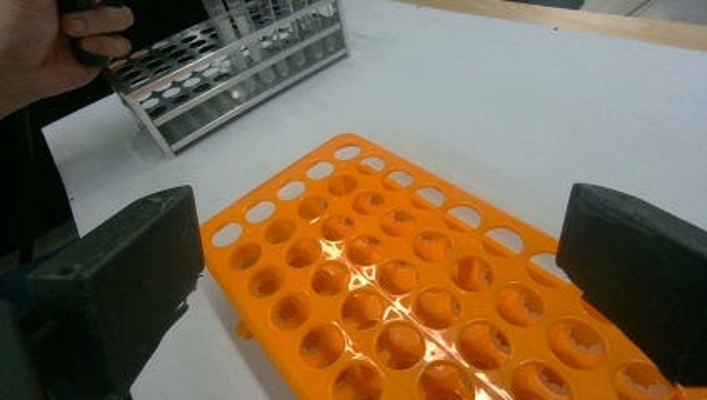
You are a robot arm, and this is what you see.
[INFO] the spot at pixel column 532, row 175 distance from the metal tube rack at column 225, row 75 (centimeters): 30
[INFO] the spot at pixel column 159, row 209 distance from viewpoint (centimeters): 7
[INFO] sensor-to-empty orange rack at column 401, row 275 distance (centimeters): 16
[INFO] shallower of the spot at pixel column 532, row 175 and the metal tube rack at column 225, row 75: spot at pixel column 532, row 175
